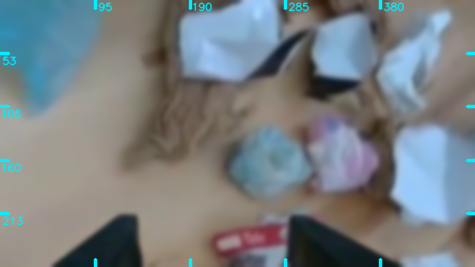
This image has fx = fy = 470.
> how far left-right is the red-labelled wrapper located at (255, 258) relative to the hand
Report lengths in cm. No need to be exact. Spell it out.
Four centimetres right
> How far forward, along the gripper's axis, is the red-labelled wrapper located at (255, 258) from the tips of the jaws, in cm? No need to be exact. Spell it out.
Fifteen centimetres
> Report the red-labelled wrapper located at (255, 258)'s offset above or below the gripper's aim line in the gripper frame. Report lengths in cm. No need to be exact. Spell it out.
Ten centimetres down
